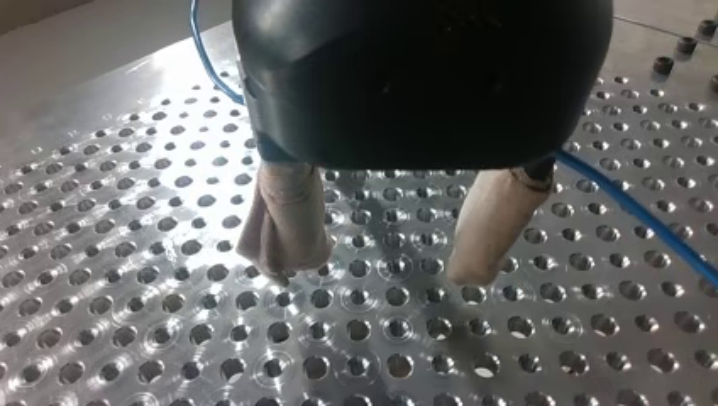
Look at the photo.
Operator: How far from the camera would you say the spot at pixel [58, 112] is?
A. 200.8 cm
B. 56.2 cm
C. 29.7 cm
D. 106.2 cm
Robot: C. 29.7 cm
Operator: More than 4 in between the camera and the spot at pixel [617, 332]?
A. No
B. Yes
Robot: B. Yes
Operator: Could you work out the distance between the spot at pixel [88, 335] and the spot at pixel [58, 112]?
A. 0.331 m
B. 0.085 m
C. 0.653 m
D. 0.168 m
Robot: D. 0.168 m
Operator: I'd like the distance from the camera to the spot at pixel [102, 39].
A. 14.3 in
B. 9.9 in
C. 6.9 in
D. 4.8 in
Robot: A. 14.3 in
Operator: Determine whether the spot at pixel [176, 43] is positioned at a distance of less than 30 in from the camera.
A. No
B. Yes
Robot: B. Yes
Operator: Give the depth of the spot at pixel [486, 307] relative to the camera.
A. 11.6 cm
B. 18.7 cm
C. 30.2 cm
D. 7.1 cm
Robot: B. 18.7 cm
